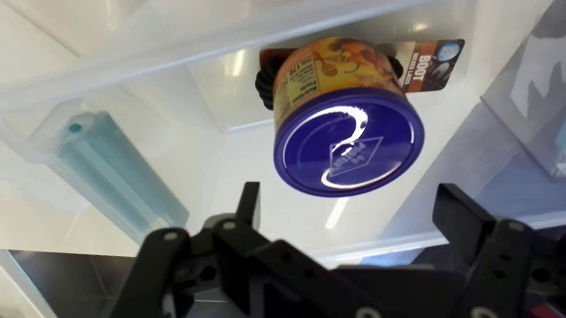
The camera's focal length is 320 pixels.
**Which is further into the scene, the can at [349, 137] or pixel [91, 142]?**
the can at [349, 137]

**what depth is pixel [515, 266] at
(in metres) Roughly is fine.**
approximately 0.09 metres

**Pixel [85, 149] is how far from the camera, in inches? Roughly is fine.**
approximately 6 inches

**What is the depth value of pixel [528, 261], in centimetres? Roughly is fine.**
approximately 9 centimetres

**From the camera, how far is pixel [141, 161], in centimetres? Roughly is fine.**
approximately 17 centimetres

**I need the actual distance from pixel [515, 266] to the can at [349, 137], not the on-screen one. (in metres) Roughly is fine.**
approximately 0.10 metres

